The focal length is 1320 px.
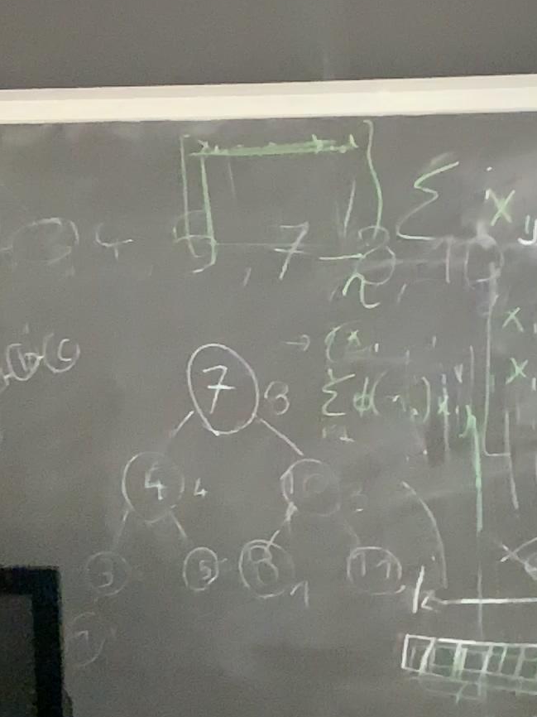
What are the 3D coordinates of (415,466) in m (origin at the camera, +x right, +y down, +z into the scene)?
(0.16, 0.12, 1.43)

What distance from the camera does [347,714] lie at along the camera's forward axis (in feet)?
4.92

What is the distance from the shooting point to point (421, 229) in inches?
54.2

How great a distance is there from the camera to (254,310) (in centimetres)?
144

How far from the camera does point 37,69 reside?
156 centimetres

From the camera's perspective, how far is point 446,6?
4.73 feet

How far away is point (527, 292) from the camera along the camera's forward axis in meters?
1.37

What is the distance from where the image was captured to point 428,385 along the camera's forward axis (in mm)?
1406

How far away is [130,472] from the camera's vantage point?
151 cm

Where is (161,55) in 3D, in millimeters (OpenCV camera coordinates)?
(-123, -348, 1528)

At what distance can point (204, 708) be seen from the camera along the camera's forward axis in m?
1.54

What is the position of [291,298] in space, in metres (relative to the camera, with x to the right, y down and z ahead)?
(0.03, -0.06, 1.42)
